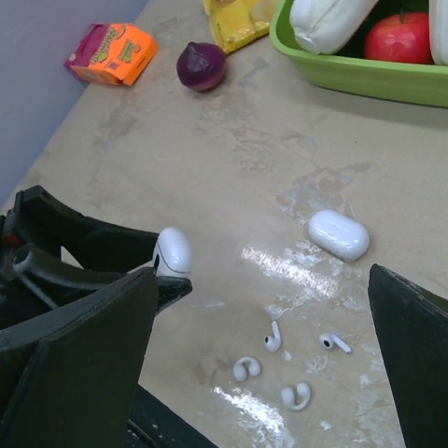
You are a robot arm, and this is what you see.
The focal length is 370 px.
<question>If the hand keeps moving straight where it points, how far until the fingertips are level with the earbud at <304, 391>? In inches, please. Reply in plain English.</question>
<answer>Measured along the approach axis, the fingertips are short of the earbud at <304, 391> by 0.8 in.</answer>
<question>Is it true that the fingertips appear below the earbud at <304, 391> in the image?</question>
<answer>No.</answer>
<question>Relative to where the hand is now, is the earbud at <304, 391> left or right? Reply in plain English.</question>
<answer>Relative to my fingers, the earbud at <304, 391> is on my right.</answer>
